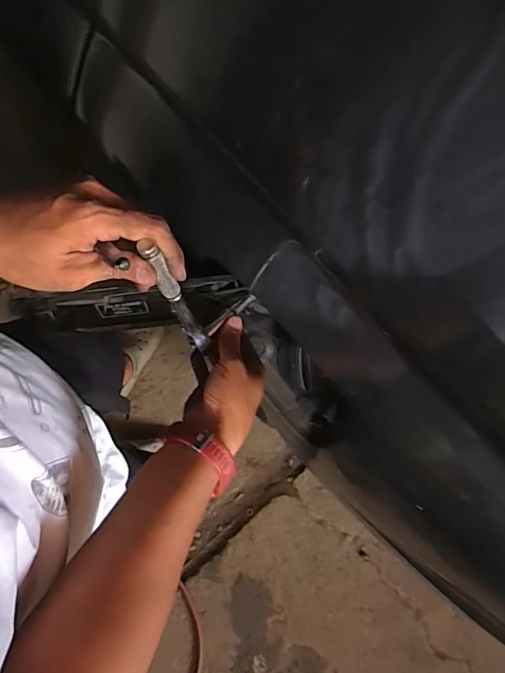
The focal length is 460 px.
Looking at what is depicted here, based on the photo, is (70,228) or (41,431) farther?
(41,431)

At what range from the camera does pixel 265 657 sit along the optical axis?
1268mm

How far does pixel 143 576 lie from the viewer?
13.26 inches

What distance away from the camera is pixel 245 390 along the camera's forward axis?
446 mm

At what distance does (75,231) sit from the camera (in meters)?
0.318

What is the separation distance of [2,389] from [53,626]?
170 mm

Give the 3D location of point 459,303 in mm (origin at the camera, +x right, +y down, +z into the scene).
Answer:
(255, -41, 569)

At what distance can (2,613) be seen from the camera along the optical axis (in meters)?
0.273

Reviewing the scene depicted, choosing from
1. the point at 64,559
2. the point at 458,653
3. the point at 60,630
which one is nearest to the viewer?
the point at 60,630

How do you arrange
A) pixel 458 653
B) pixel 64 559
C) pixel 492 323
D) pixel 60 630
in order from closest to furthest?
1. pixel 60 630
2. pixel 64 559
3. pixel 492 323
4. pixel 458 653

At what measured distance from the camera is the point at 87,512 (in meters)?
0.398

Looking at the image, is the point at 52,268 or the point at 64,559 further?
the point at 64,559

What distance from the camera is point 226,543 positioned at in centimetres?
133.3

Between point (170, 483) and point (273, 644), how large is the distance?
1.151 metres

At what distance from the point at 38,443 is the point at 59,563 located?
9.5 centimetres

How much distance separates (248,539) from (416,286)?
3.341ft

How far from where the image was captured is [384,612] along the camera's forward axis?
1.299 meters

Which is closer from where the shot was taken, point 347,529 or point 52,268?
point 52,268

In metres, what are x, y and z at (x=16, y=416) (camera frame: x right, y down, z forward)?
(-0.182, 0.062, 0.358)

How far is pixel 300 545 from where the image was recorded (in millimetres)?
1331

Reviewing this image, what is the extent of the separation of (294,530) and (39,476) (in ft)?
3.711

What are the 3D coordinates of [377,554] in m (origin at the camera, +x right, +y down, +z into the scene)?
(0.356, 0.618, 1.313)

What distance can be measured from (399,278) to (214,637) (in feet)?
3.844
